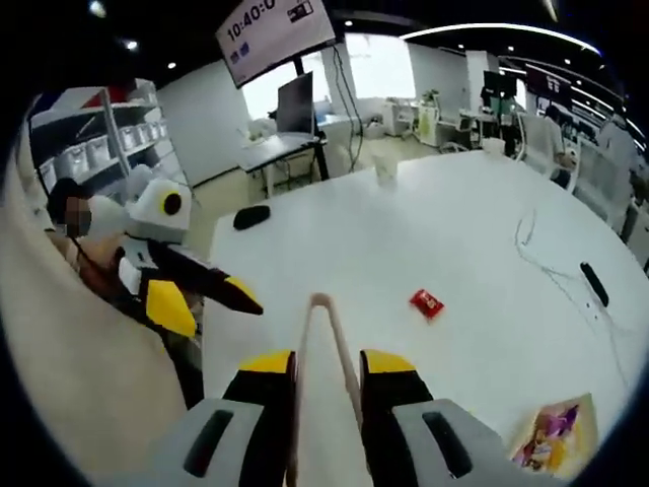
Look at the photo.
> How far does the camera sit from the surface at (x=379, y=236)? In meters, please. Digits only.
0.382
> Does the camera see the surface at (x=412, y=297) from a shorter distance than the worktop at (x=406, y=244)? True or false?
true
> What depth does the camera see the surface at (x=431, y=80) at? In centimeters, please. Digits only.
366.1
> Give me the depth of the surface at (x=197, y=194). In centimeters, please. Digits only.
338.7
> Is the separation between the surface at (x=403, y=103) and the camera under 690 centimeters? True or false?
true
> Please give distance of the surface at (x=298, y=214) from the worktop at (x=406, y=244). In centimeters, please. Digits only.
25.7
